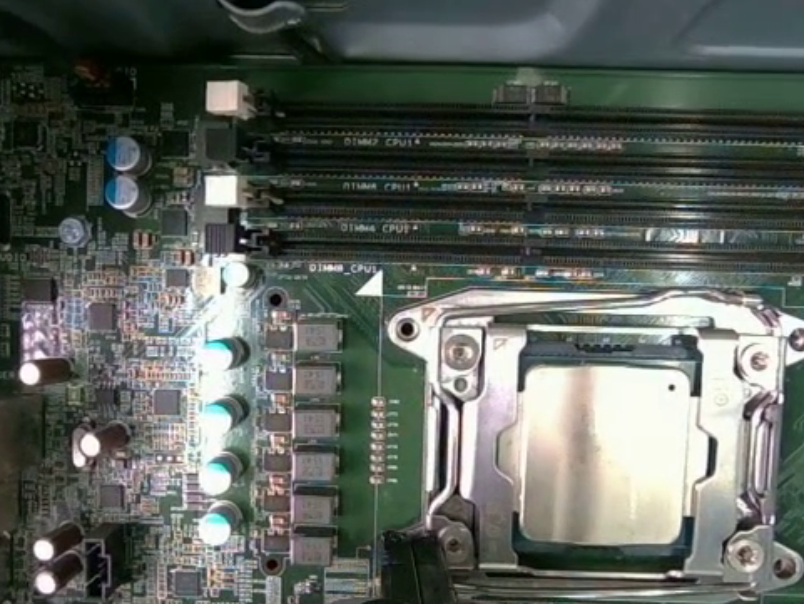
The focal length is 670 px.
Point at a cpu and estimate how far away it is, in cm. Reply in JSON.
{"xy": [602, 450], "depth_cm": 15.5}
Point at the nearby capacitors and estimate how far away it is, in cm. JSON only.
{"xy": [218, 474], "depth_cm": 15.8}
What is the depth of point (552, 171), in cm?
15.7
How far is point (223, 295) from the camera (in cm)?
16.4
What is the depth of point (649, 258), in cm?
15.8
